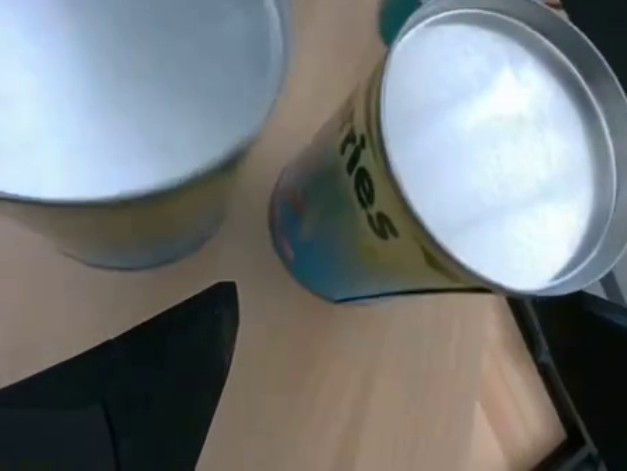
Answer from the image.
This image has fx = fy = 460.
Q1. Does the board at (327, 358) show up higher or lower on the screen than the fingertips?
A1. lower

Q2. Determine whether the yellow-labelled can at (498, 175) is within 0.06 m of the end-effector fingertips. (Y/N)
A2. Y

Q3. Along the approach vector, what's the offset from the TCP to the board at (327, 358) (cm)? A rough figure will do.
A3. 5 cm

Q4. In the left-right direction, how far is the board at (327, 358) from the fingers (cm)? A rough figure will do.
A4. 2 cm to the left

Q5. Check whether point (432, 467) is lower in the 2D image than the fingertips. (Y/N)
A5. Y

